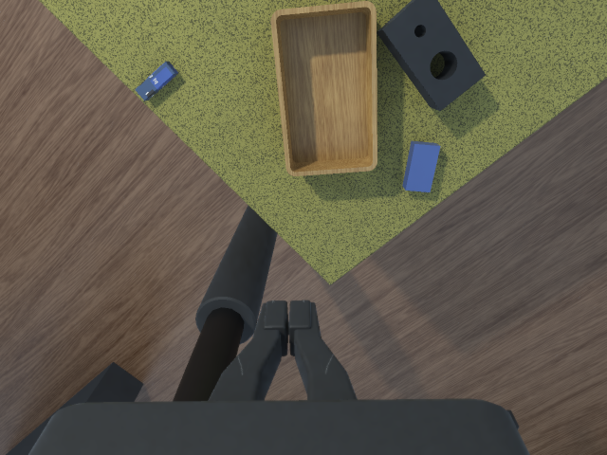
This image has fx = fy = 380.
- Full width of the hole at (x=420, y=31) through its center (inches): 0.4in
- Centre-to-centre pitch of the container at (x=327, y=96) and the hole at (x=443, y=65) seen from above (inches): 4.8in
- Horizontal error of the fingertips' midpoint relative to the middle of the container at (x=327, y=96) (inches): 2.6in
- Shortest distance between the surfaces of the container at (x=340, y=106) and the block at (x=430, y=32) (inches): 0.3in
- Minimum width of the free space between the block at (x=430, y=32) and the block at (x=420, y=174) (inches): 1.6in
